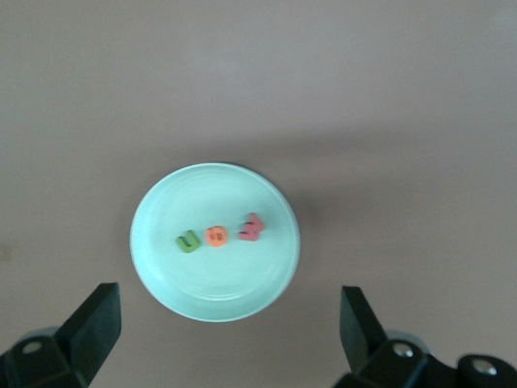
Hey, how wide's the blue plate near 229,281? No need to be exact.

20 cm

